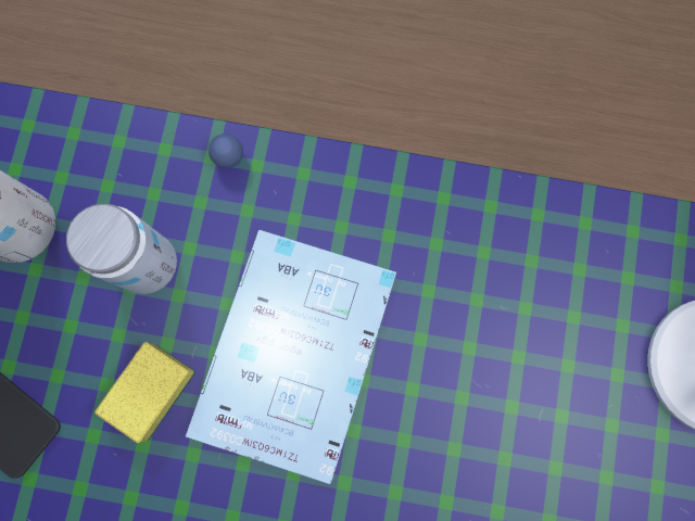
The 3D distance between the point at <53, 421> and the ball at <225, 151> comes to 352 millimeters.
The camera sees the ball at <225, 151> at a depth of 760 millimeters.
The depth of the book at <292, 356> is 744 millimeters.
The distance separating the book at <292, 356> and the point at <452, 16> is roughly 1030 millimeters.
In the real scene, the point at <189, 360> and the point at <353, 389> are separated by 188 millimeters, point to point.
